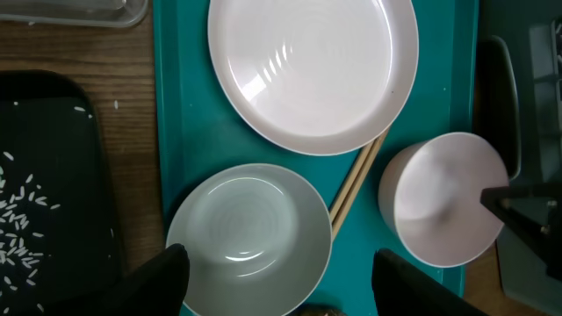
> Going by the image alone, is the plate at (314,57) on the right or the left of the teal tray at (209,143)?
right
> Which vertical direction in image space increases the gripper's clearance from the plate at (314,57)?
down
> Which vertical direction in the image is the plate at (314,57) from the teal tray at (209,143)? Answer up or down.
up
